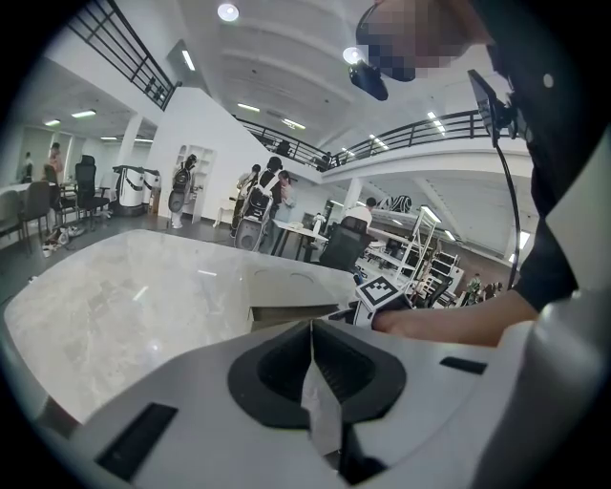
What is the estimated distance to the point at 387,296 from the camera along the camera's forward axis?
0.208 m

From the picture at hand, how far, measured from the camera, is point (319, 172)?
16.675 feet

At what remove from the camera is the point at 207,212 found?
3291mm

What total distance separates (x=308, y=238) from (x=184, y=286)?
1.696 metres

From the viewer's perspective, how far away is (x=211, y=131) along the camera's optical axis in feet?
8.437

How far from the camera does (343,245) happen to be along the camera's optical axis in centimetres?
167.5

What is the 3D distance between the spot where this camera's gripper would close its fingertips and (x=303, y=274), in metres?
0.383

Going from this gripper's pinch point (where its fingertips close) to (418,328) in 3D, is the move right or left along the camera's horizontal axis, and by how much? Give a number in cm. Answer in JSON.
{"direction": "right", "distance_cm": 15.0}

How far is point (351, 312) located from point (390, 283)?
0.287 feet

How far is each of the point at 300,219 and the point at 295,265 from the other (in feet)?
18.860

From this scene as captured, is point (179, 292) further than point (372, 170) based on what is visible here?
No

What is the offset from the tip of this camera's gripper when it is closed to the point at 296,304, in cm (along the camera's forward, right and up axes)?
(20.8, -3.6, -7.7)

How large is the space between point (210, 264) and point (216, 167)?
3.815m

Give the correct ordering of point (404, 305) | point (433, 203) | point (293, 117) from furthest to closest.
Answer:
point (293, 117) → point (433, 203) → point (404, 305)

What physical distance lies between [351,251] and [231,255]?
52.43 inches

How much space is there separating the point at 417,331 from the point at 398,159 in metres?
3.150

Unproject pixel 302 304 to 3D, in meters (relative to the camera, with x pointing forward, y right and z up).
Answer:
(0.324, -0.015, -0.133)

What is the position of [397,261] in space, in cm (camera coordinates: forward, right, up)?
(229.0, 156.3, -23.8)

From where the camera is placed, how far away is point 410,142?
84.79 inches

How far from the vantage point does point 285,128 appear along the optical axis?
6201 millimetres

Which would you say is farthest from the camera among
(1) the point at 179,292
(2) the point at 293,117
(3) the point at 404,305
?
(2) the point at 293,117

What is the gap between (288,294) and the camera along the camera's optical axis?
34.7 cm

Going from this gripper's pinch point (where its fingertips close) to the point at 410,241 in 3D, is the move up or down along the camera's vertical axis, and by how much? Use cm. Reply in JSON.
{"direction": "up", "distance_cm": 15.3}

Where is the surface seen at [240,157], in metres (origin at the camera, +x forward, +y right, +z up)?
(3.116, -1.738, 2.310)

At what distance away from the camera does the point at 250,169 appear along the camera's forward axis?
3.345 metres

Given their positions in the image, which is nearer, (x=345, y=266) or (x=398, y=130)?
(x=345, y=266)

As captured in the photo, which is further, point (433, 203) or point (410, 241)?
point (433, 203)
